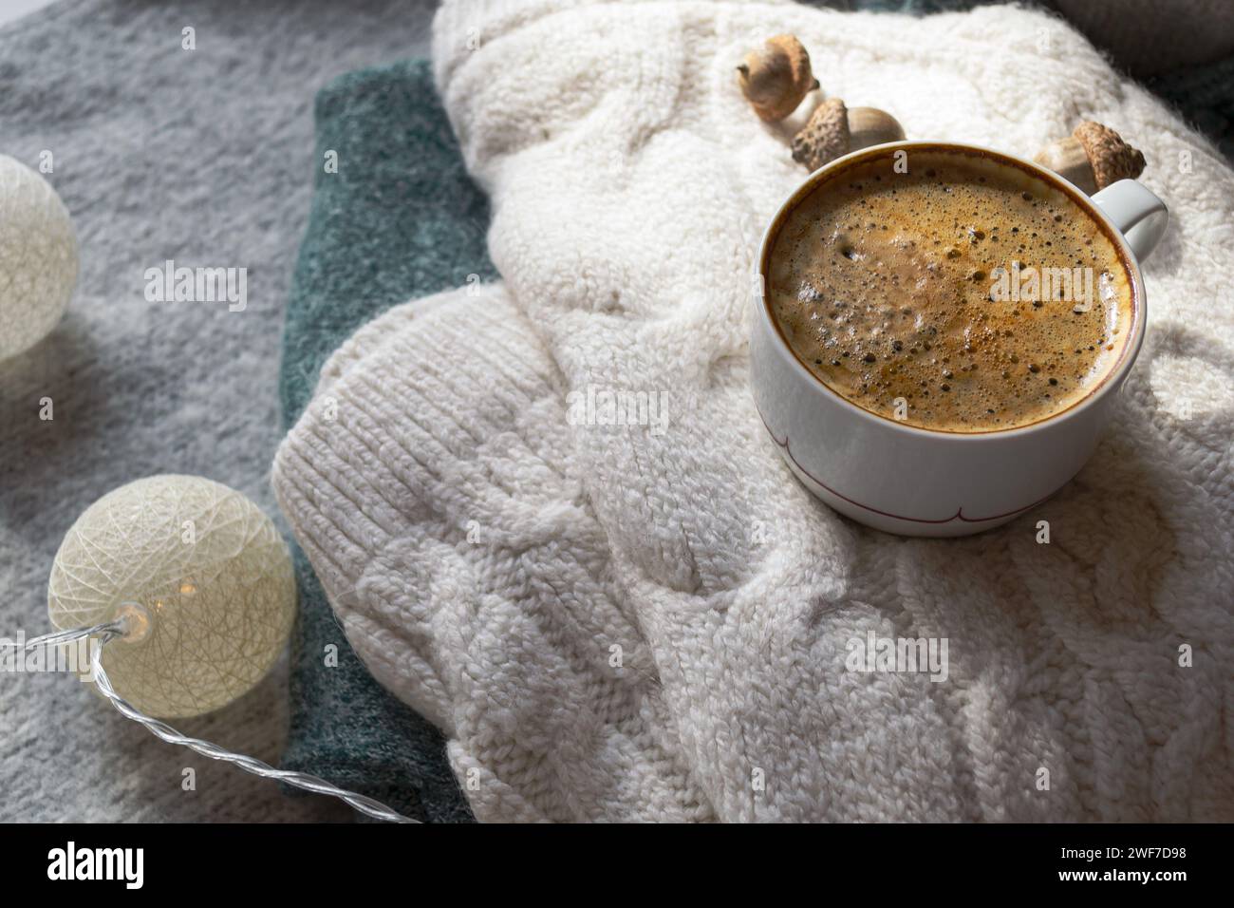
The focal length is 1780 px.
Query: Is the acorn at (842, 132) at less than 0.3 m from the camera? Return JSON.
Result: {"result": false}
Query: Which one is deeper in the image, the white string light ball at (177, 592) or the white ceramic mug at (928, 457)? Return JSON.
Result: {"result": "white string light ball"}
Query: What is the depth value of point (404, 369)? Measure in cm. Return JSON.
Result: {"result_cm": 45.5}
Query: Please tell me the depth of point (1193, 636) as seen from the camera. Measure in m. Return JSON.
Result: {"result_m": 0.409}
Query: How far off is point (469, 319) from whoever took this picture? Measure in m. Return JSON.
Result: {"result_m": 0.467}
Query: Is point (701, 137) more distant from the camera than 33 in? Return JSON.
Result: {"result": false}
